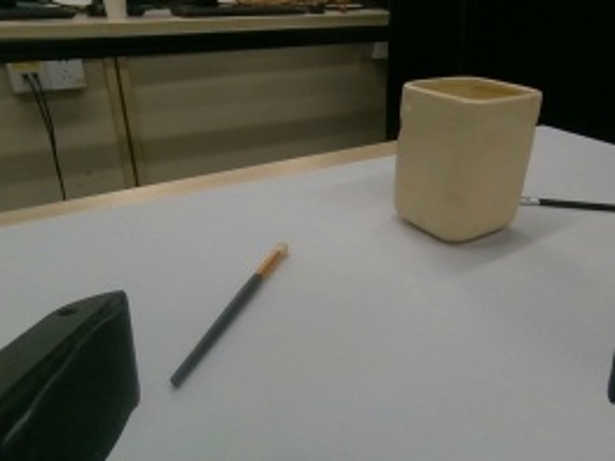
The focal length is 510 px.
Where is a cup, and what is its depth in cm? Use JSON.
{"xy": [468, 115], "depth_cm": 34.0}
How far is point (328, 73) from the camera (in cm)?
171.5
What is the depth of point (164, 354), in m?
0.274
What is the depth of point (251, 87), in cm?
158.5
